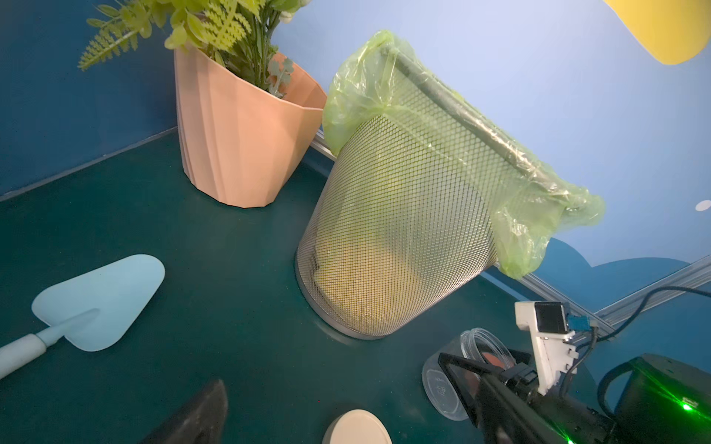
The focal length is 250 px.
From where the camera is, is the spot at 386,333 the more distant one compared to the spot at 371,132?
=> yes
From where the camera is, is the spot at 257,338 the more distant one compared to the spot at 206,35?
=> yes
From where the camera is, is the spot at 295,236 the more distant one compared to the spot at 453,366?
=> yes
what is distance of the spot at 127,148 to the camera
In inches, please.
=> approx. 13.9 in
How far are the spot at 371,132 and the spot at 295,236 from each other? In inches, please.
=> approx. 9.3 in
How long would a straight line from the spot at 453,366 to the spot at 386,333 be? In inches, please.
=> approx. 3.6 in
